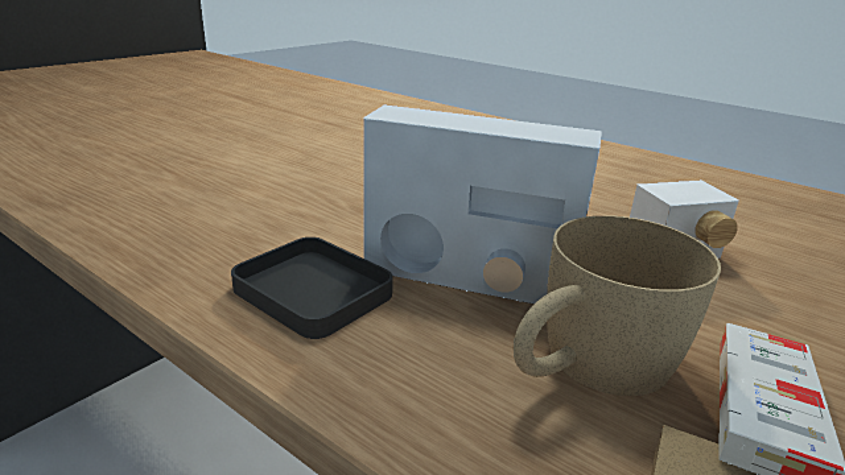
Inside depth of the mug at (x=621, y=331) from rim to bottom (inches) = 2.7
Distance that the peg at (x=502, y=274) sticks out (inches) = 0.5
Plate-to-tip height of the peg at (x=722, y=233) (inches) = 0.6
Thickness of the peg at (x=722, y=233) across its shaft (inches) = 1.0
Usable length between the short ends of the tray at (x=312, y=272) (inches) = 3.5
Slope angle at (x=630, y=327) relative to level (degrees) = 87
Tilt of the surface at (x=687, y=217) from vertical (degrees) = 0
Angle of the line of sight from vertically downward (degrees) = 63
